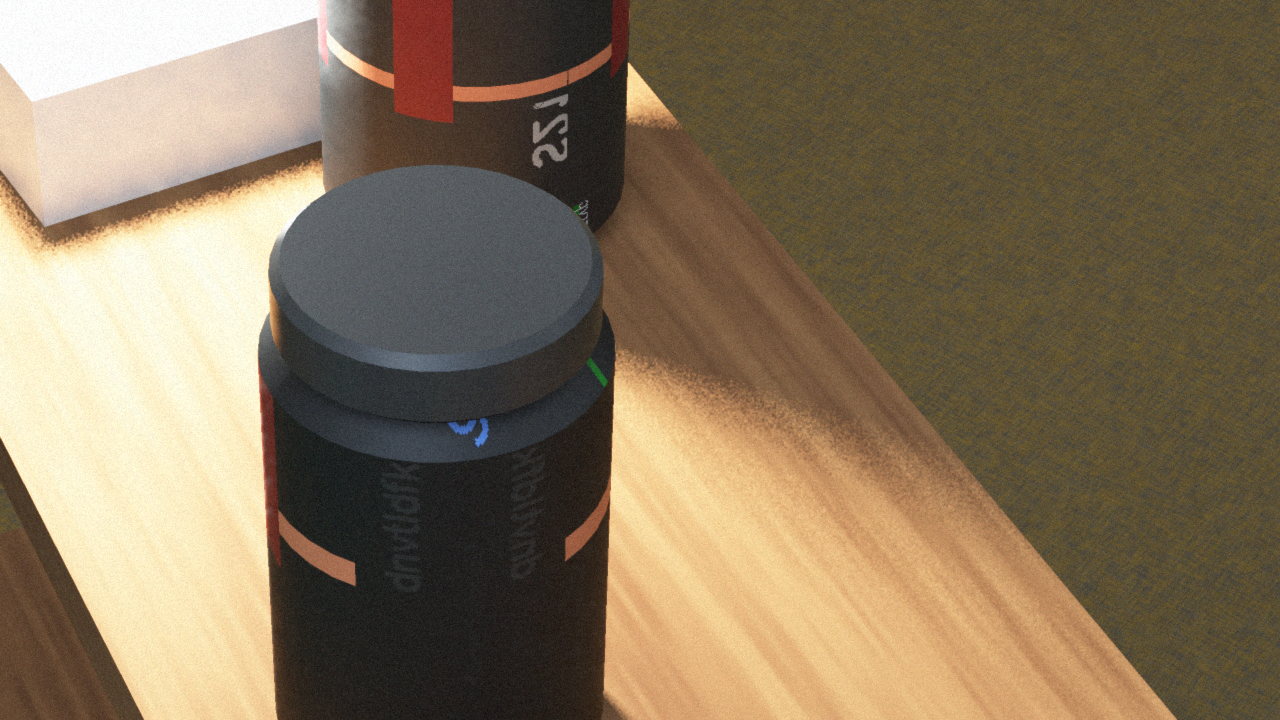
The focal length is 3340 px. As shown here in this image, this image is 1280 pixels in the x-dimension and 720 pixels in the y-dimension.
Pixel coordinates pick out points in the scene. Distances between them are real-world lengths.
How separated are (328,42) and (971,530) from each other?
180 mm

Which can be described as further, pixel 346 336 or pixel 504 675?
pixel 504 675

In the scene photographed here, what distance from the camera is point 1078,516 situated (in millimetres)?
2504

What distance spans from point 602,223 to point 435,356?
215 mm

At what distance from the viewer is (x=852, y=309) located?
8.826 ft

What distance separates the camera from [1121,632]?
2.407 metres

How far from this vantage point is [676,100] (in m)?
2.912

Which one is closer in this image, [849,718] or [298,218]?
[298,218]

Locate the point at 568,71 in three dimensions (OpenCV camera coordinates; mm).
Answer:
(-16, -63, 735)

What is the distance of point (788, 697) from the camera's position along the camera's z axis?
2.179 feet

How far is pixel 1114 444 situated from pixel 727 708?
194.0 centimetres

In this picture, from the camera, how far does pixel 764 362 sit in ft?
2.447

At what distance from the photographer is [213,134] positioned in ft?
2.584

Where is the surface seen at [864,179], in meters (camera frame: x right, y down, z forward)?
(0.190, -0.153, 2.829)

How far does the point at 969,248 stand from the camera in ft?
9.051

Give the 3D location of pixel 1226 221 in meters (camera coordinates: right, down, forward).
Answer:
(0.491, -0.116, 2.799)

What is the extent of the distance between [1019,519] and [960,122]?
516 millimetres

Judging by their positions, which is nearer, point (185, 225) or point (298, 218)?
point (298, 218)

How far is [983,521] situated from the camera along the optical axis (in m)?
0.707

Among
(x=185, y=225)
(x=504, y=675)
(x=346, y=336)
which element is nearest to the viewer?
(x=346, y=336)

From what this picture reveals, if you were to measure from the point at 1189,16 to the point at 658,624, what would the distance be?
8.011 feet

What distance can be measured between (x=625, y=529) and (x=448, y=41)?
0.370 feet

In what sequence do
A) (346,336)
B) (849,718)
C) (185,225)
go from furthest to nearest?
(185,225) → (849,718) → (346,336)
